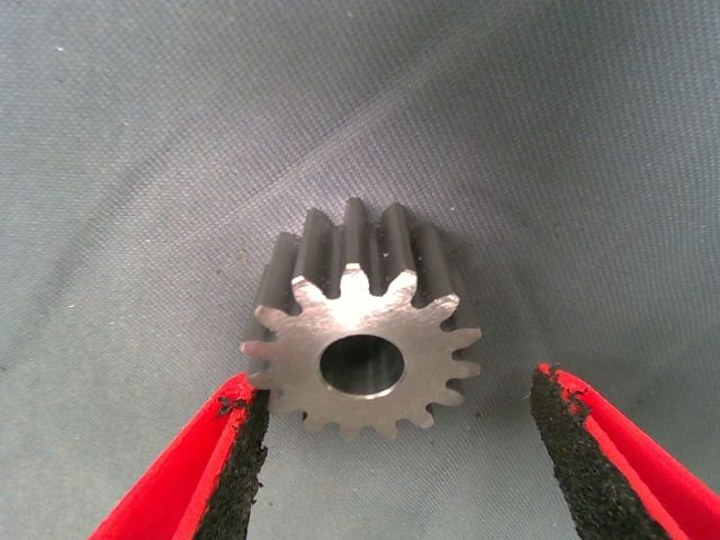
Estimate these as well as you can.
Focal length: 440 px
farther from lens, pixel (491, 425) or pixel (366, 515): pixel (366, 515)
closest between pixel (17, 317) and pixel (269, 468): pixel (17, 317)
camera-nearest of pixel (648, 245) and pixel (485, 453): pixel (648, 245)
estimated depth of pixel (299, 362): 7.3 cm
